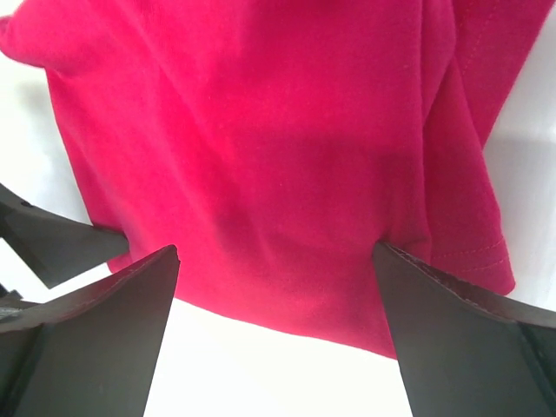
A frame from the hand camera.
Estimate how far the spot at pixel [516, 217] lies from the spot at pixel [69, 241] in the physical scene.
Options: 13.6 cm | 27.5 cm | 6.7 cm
27.5 cm
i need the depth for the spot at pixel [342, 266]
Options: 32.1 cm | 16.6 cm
16.6 cm
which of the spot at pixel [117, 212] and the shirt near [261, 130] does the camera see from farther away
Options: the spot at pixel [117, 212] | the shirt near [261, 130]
the spot at pixel [117, 212]
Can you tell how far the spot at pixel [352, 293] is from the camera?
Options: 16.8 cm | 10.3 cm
16.8 cm
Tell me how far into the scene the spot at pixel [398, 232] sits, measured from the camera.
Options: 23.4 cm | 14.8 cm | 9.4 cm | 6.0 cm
14.8 cm
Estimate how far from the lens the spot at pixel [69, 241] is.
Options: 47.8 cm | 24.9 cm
24.9 cm
